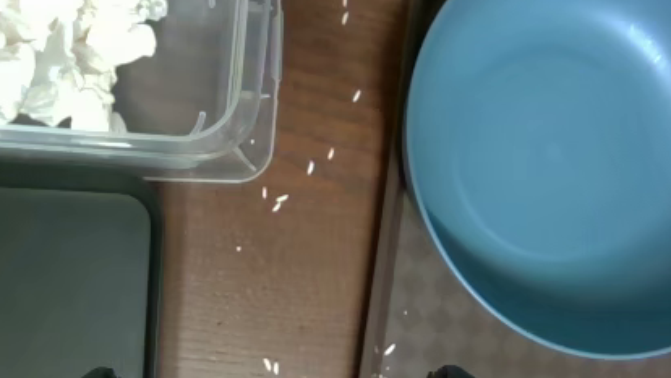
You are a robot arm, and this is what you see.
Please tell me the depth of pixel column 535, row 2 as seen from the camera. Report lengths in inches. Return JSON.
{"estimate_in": 12}
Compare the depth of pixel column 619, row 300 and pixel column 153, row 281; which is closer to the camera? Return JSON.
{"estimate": "pixel column 153, row 281"}
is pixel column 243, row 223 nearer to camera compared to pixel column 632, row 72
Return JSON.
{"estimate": true}
